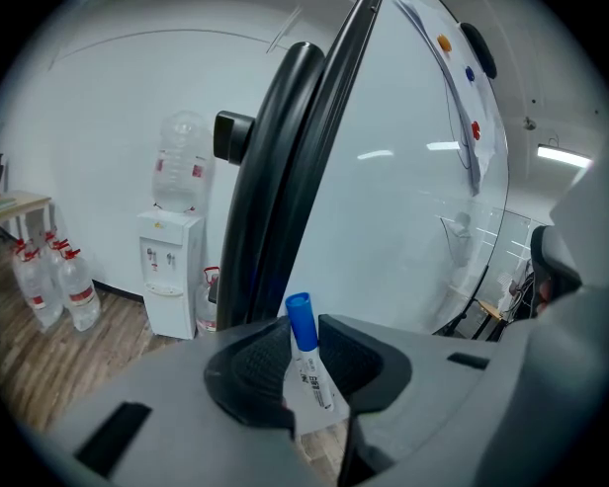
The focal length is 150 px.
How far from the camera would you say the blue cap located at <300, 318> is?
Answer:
Approx. 97 mm
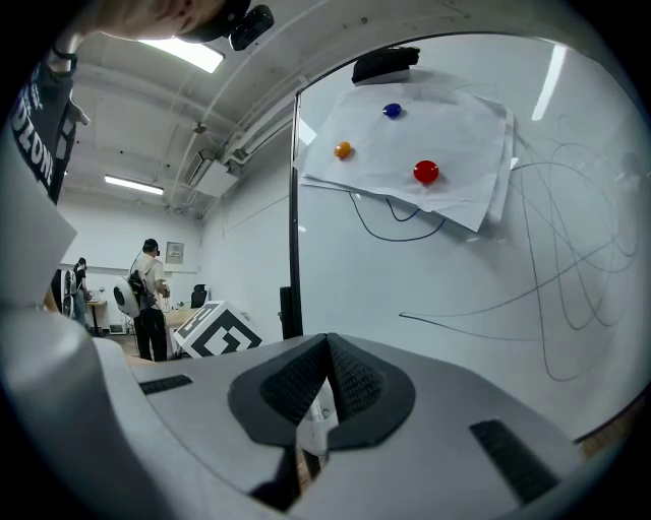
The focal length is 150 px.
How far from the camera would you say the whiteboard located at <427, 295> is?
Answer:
Approx. 149 mm
